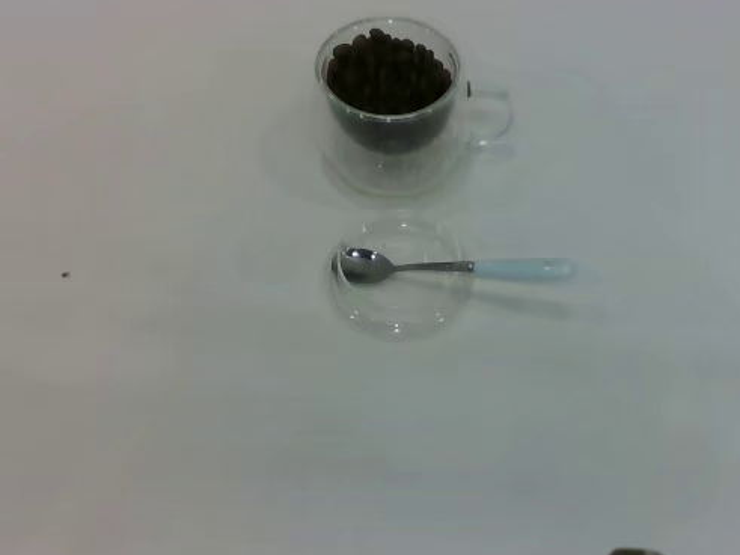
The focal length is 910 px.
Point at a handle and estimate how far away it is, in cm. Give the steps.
Position in the image: (510, 270)
Endpoints: (473, 269), (574, 269)
Span in pixels = 574 - 473 = 101 px
Actual span: about 6.2 cm
Depth = focal length * actual span / span in pixels = 910 * 6.2 / 101 = 55.9 cm
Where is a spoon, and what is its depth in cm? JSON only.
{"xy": [363, 264], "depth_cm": 55.3}
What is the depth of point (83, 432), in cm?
49.8
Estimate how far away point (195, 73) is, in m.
0.632
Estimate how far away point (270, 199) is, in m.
0.582
